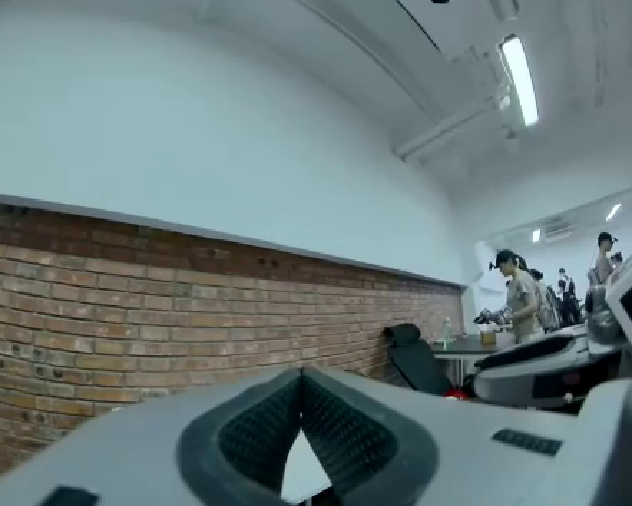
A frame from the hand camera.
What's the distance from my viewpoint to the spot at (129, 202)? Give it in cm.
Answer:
58.5 cm
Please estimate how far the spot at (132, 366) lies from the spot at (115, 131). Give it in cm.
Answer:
89.8 cm
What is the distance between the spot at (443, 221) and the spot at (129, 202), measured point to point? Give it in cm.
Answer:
315.6 cm
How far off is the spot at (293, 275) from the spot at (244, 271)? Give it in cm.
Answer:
26.9 cm
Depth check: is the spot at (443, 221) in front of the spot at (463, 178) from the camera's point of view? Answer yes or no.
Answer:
yes
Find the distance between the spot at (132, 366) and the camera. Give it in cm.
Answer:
55.5 cm
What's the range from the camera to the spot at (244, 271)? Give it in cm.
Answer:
95.1 cm
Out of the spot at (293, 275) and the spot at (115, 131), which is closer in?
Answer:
the spot at (115, 131)
